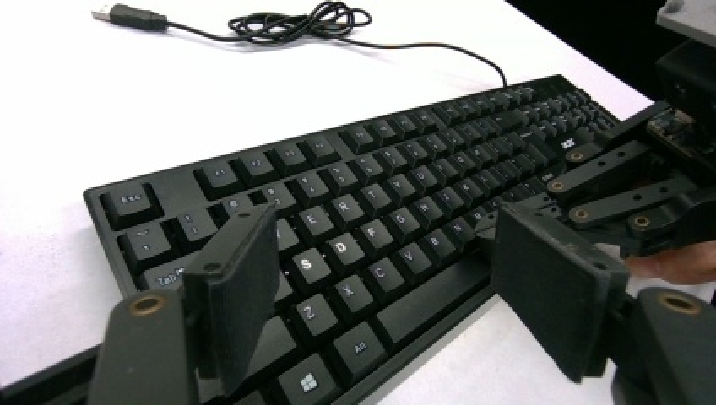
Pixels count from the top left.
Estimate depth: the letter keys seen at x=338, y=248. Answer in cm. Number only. 16.6
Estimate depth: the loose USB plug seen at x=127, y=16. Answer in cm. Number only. 25.1
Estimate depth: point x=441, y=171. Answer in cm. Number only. 22.2
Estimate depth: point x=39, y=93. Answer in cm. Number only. 19.7
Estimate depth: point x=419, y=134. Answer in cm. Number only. 24.4
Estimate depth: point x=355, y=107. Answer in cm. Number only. 27.6
